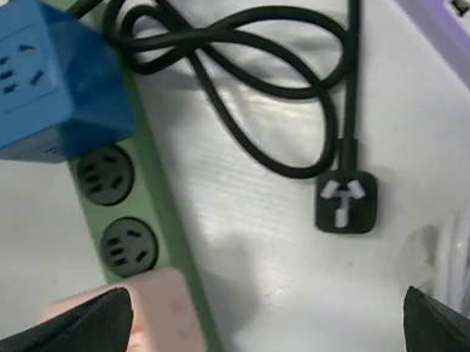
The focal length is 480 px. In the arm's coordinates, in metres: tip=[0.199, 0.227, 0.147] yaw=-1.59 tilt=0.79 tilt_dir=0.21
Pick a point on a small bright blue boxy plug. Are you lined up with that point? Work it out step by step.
Small bright blue boxy plug: pixel (34, 77)
Where the gripper would land if it went straight down: (327, 249)
Error right in the image ≈ -0.122 m
Error up in the image ≈ 0.086 m
Image right, in the arm's axes = (cos(yaw), sin(yaw)) = (cos(-1.59), sin(-1.59)) = (-0.019, -1.000)
Image up, in the arm's axes = (-sin(yaw), cos(yaw)) = (1.000, -0.019)
Move = error right · image right + error up · image up = -0.122 · (-0.019, -1.000) + 0.086 · (1.000, -0.019) = (0.088, 0.120) m
Goal = tip + move = (0.199, 0.227) + (0.088, 0.120) = (0.287, 0.347) m
Length of the move = √(0.088² + 0.120²) = 0.149 m
Lined up (within 0.02 m)? 0.149 ≥ 0.02, so no
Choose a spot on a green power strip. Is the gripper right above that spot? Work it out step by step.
Green power strip: pixel (149, 203)
Where the gripper would land if it went straight down: (327, 249)
Error right in the image ≈ -0.100 m
Error up in the image ≈ 0.027 m
Image right, in the arm's axes = (cos(yaw), sin(yaw)) = (cos(-1.59), sin(-1.59)) = (-0.019, -1.000)
Image up, in the arm's axes = (-sin(yaw), cos(yaw)) = (1.000, -0.019)
Move = error right · image right + error up · image up = -0.100 · (-0.019, -1.000) + 0.027 · (1.000, -0.019) = (0.029, 0.099) m
Goal = tip + move = (0.199, 0.227) + (0.029, 0.099) = (0.228, 0.326) m
Length of the move = √(0.029² + 0.099²) = 0.103 m
Lined up (within 0.02 m)? 0.103 ≥ 0.02, so no
